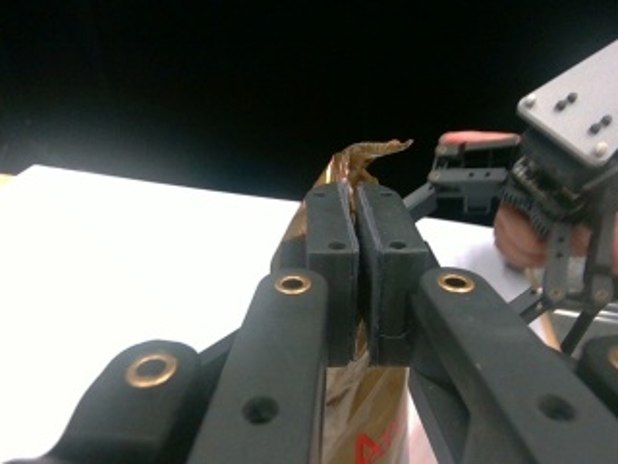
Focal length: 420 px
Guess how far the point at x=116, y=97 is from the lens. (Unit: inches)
about 41.7 in
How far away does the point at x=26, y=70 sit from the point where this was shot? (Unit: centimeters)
about 107.5 cm
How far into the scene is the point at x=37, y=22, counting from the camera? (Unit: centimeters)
about 99.8 cm
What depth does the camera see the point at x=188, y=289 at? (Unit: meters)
about 0.330 m
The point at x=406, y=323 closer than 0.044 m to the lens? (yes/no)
no
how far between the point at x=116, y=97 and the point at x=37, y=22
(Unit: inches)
about 9.1 in
